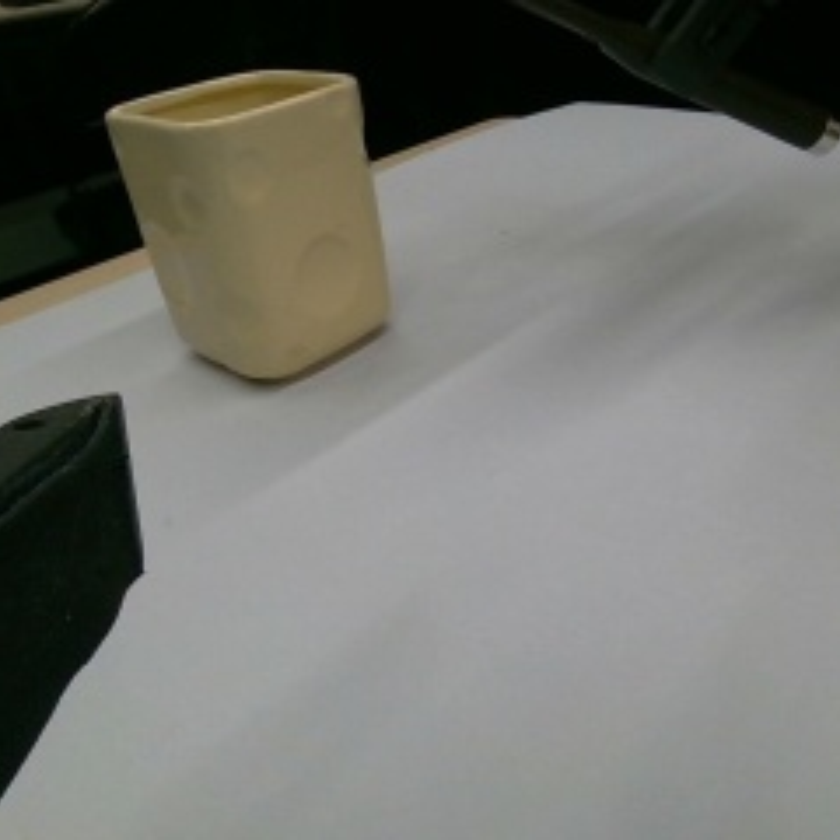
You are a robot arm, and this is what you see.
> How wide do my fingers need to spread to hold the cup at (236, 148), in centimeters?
About 9.5 cm.
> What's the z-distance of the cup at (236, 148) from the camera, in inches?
About 10.6 in from the camera.
